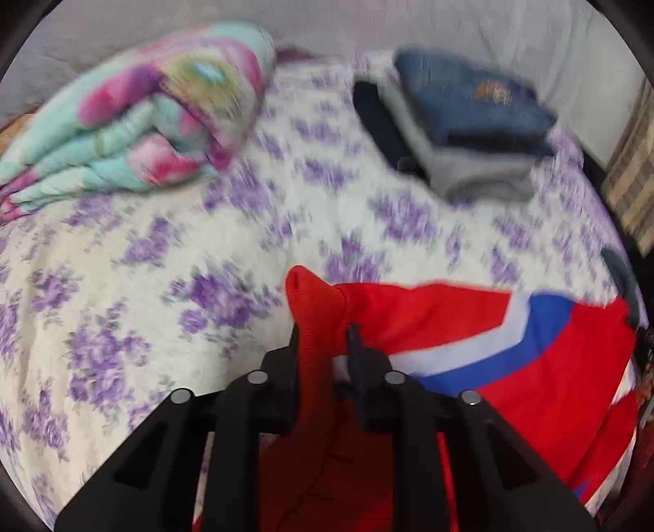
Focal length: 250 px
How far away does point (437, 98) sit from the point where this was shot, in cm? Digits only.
20.3
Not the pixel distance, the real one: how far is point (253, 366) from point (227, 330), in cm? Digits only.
2.4
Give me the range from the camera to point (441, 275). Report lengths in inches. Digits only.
7.4
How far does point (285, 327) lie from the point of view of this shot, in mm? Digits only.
136
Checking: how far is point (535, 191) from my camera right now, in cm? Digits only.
27.8
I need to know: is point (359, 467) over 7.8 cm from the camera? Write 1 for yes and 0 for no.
1
